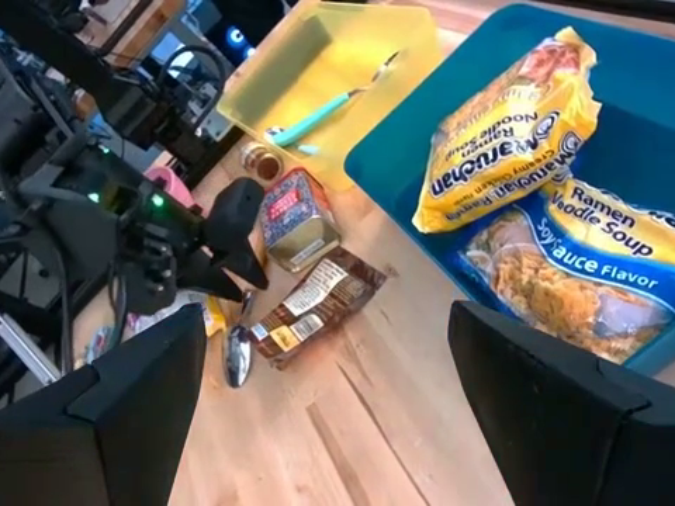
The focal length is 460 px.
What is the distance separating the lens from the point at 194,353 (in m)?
0.093

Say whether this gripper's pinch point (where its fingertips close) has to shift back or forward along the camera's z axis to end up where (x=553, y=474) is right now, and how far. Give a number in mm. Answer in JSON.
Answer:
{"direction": "back", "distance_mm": 29}

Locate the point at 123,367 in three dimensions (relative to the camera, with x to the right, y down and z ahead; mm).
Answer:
(-34, 18, 70)

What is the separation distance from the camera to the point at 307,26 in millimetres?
615

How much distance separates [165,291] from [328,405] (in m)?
0.158

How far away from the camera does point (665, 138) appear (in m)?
0.318

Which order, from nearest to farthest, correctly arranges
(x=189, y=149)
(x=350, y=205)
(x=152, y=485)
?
1. (x=152, y=485)
2. (x=350, y=205)
3. (x=189, y=149)

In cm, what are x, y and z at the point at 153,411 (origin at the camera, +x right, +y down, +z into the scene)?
(-3.1, 2.6, 7.4)

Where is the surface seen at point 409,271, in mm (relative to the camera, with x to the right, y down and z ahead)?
(58, 15, 380)

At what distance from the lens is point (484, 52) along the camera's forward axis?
37.8 centimetres

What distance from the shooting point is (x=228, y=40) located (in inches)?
85.35

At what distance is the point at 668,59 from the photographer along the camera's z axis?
28.3cm

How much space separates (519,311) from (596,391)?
0.766 feet

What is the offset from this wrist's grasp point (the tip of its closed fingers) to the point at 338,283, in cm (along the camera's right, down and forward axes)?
(-0.1, 0.9, 29.7)

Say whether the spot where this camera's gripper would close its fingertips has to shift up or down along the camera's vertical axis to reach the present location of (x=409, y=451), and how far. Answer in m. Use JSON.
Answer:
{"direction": "down", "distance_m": 0.116}

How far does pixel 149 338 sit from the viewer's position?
3.25 inches

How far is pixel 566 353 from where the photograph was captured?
0.085 meters

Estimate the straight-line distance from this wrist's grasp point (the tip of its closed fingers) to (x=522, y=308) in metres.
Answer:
0.215

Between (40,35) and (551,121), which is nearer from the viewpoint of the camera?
(551,121)

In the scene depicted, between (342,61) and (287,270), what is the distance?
0.306 metres

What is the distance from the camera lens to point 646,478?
0.066 metres

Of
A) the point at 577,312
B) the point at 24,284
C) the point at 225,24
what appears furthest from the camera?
the point at 24,284

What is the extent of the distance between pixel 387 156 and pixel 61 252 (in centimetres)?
26.7

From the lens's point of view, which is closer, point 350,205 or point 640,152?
point 640,152

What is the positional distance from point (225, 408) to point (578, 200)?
333mm

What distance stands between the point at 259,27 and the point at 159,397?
2355mm
